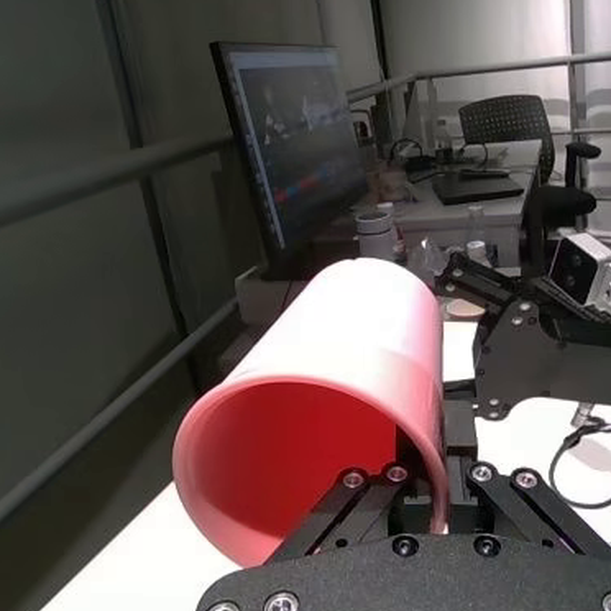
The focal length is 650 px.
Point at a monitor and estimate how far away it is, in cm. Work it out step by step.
Location: (283, 91)
Edges: (272, 46), (321, 228)
Apparent size = sqrt((321 - 272)^2 + (228 - 46)^2) = 188 px
Real size ≈ 36.1 cm
Depth = focal length * real size / apparent size = 650 * 36.1 / 188 = 124.8 cm
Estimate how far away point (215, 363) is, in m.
1.440
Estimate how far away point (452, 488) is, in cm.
14.3
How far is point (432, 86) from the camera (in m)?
3.242
